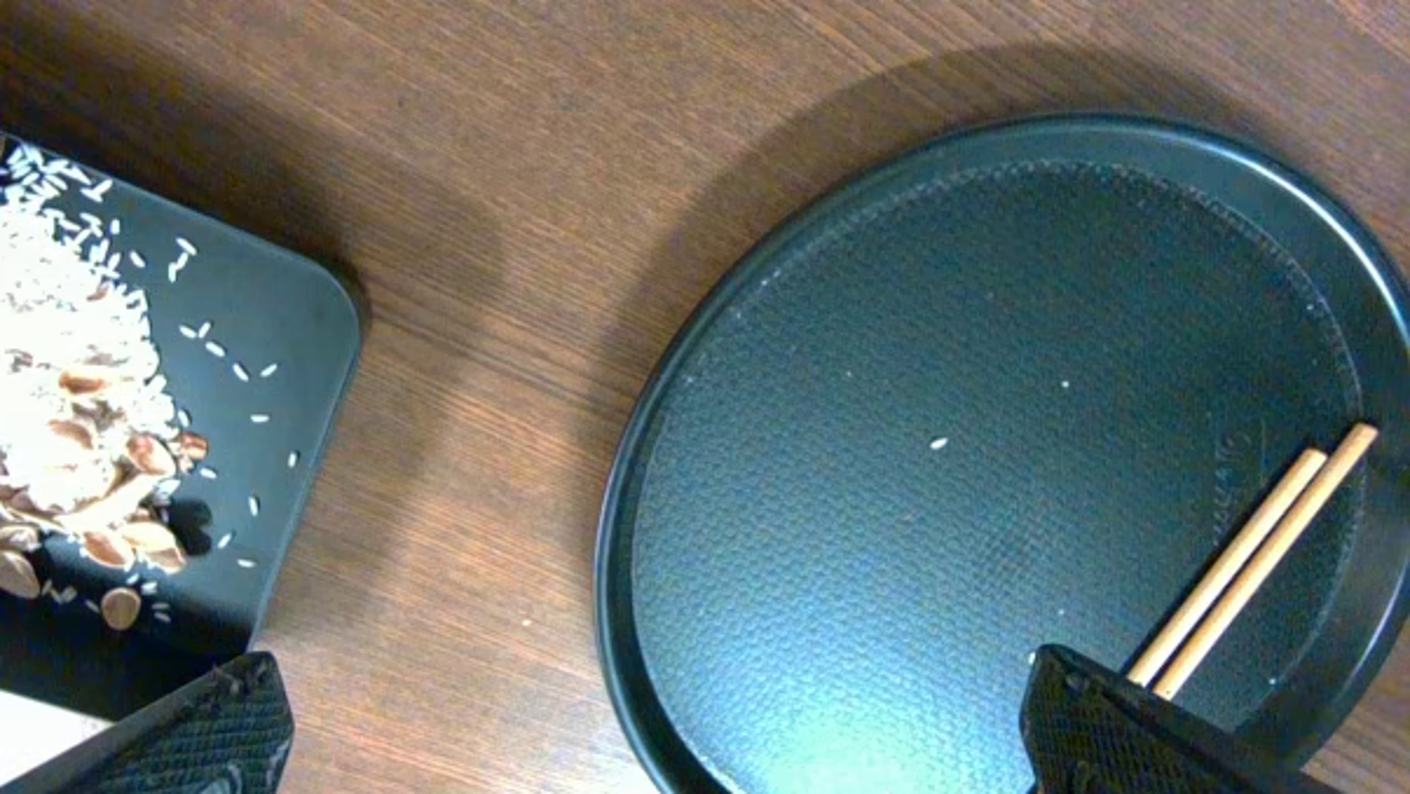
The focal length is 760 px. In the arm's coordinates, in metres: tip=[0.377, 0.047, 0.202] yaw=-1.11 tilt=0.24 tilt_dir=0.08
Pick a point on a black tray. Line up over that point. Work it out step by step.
Black tray: pixel (1001, 378)
Spot straight below the gripper: (613, 383)
Offset right in the picture ≈ 0.161 m
Offset up in the picture ≈ 0.002 m
Picture right, in the arm's axes = (cos(yaw), sin(yaw)) = (cos(-1.11), sin(-1.11)) = (0.445, -0.896)
Picture up, in the arm's axes = (-sin(yaw), cos(yaw)) = (0.896, 0.445)
Move = offset right * picture right + offset up * picture up = 0.161 * (0.445, -0.896) + 0.002 * (0.896, 0.445) = (0.073, -0.143) m
Target = tip + move = (0.377, 0.047) + (0.073, -0.143) = (0.450, -0.096) m
Length of the move = sqrt(0.073^2 + (-0.143)^2) = 0.161 m
Lined up before the move (within 0.02 m)? 0.161 >= 0.02, so no
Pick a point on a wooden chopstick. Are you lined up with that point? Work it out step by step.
Wooden chopstick: pixel (1319, 471)
Spot straight below the gripper: (613, 383)
Offset right in the picture ≈ 0.315 m
Offset up in the picture ≈ -0.040 m
Picture right, in the arm's axes = (cos(yaw), sin(yaw)) = (cos(-1.11), sin(-1.11)) = (0.445, -0.896)
Picture up, in the arm's axes = (-sin(yaw), cos(yaw)) = (0.896, 0.445)
Move = offset right * picture right + offset up * picture up = 0.315 * (0.445, -0.896) + (-0.040) * (0.896, 0.445) = (0.104, -0.300) m
Target = tip + move = (0.377, 0.047) + (0.104, -0.300) = (0.481, -0.253) m
Length of the move = sqrt(0.104^2 + (-0.300)^2) = 0.318 m
Lined up (within 0.02 m)? 0.318 >= 0.02, so no
